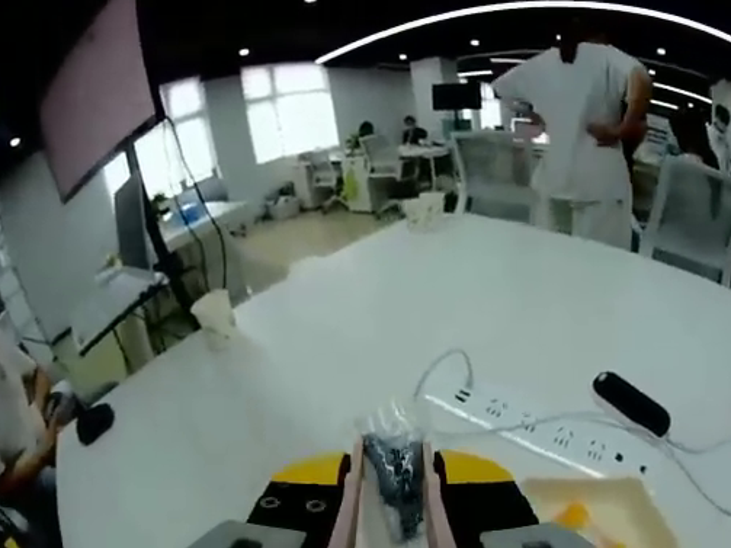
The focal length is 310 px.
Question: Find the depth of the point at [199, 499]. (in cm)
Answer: The depth is 23.7 cm.

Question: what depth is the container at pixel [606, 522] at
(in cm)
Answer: Depth: 13.3 cm.

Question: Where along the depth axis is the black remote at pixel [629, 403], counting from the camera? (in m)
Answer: Roughly 0.227 m from the viewpoint.

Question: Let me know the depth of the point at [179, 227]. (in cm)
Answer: That's 183.8 cm.

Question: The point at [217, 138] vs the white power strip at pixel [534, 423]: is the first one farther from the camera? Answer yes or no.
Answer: yes

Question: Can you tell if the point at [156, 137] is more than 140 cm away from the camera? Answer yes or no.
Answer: yes

